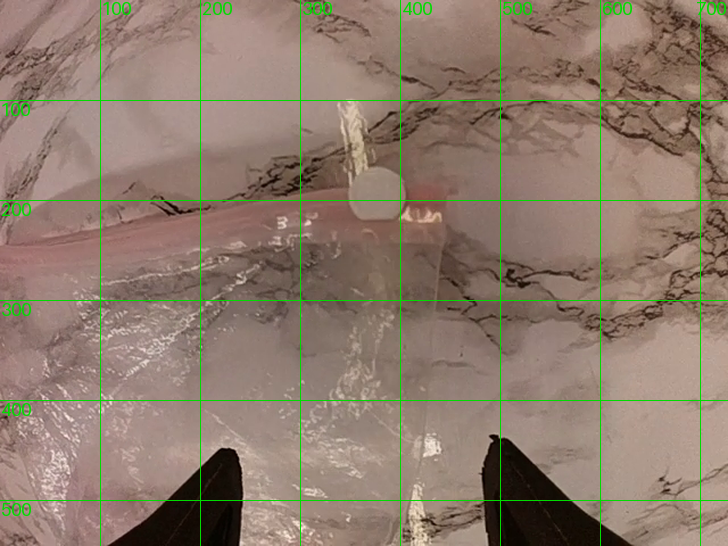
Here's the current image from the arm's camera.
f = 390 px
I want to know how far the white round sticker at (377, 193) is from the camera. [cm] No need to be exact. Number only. 13
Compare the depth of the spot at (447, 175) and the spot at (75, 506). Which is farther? spot at (75, 506)
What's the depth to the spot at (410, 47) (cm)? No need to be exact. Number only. 13
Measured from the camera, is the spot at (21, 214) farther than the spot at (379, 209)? yes
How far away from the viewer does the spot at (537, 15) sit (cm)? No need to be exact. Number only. 12
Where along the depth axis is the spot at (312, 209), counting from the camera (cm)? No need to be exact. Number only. 14
